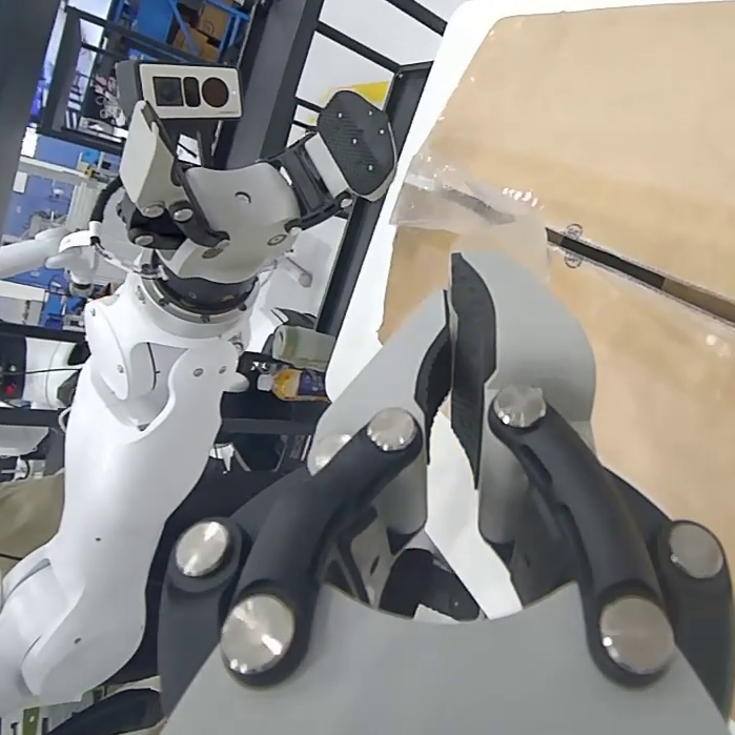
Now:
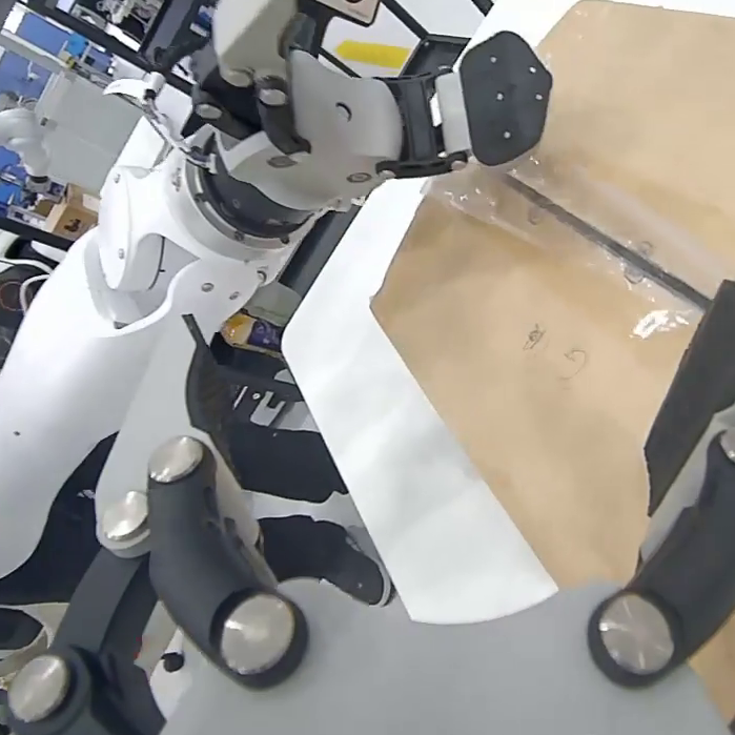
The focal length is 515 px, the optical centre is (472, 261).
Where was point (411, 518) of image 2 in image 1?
[468, 516]
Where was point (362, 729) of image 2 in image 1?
on the gripper
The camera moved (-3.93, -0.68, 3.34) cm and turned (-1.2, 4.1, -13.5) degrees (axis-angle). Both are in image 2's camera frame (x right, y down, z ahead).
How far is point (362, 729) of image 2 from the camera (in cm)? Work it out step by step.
Match in image 1: it moves with the camera, so can't triangulate
Estimated depth ≈ 5.7 cm
